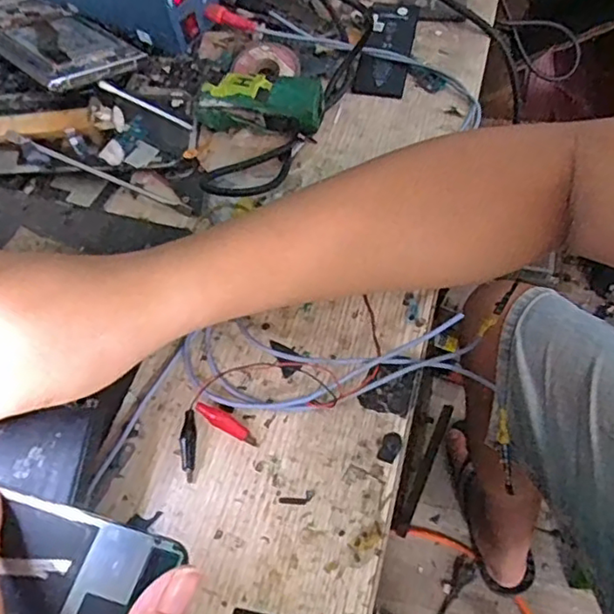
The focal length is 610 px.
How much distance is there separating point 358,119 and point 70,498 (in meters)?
0.301

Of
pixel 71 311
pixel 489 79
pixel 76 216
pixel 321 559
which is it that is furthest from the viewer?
pixel 489 79

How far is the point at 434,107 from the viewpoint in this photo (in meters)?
0.432

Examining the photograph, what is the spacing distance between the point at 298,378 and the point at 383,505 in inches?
3.30

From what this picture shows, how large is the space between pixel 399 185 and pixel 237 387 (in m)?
0.147

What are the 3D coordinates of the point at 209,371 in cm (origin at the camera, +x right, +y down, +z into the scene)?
(-5.4, 3.6, 36.3)

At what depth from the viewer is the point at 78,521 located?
295 mm

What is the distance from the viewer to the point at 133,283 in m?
0.291

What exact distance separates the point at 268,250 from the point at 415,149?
109 mm

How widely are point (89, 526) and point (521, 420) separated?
42.9cm

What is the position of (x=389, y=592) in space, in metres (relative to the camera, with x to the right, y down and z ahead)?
(0.136, 0.445, 0.976)

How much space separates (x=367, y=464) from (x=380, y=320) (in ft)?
0.277

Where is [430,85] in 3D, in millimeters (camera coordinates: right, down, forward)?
(95, -169, 442)

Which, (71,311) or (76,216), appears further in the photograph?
(76,216)

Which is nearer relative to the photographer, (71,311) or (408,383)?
(71,311)

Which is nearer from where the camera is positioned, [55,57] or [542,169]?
[542,169]

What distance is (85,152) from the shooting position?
42.5cm

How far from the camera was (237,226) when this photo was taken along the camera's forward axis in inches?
12.31

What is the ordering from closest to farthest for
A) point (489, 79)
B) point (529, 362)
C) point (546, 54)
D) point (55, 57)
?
point (55, 57), point (489, 79), point (529, 362), point (546, 54)

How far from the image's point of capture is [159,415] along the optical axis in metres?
0.357

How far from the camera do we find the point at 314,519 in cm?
32.2

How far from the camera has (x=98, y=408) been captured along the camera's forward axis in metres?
0.326

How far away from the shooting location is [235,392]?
356 millimetres
